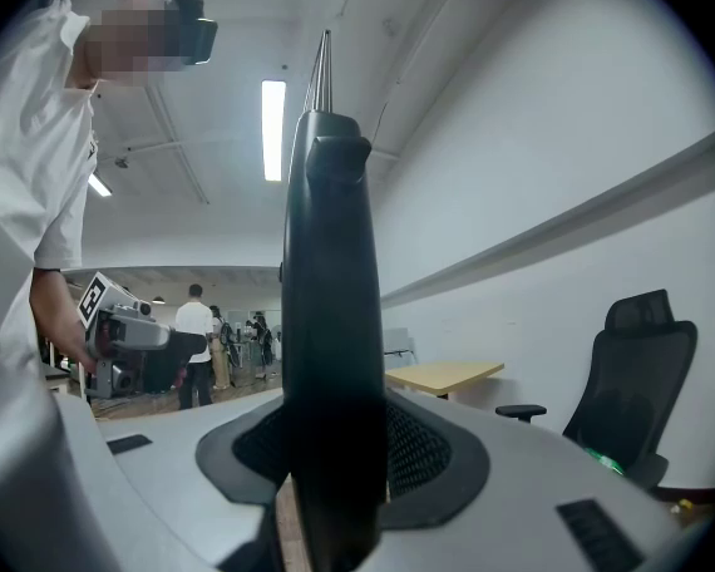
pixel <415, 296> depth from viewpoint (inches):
87
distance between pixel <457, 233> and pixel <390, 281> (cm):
119
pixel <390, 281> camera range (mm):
2569
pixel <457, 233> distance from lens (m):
1.52
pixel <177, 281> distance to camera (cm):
442
